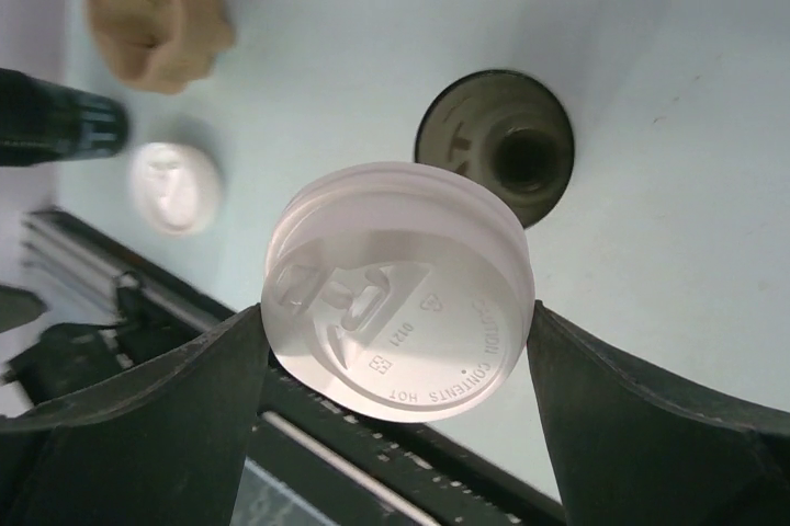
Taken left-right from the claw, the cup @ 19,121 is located 33 cm to the left.
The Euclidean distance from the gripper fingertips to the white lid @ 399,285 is 2 cm.
